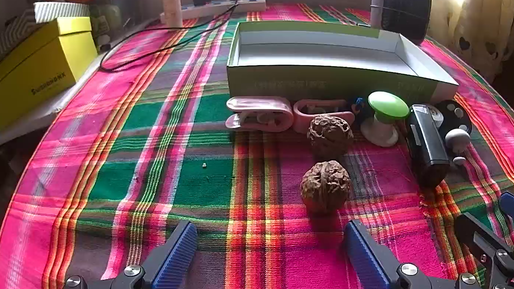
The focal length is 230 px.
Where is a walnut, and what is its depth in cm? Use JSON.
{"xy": [329, 134], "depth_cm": 13.5}
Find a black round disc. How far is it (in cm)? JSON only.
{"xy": [456, 119], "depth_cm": 16.2}
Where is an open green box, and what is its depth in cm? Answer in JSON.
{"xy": [330, 80], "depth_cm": 17.4}
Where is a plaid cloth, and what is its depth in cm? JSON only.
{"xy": [160, 134], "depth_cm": 17.0}
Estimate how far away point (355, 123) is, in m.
0.172
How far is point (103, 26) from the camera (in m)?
0.368
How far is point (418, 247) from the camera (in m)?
0.107
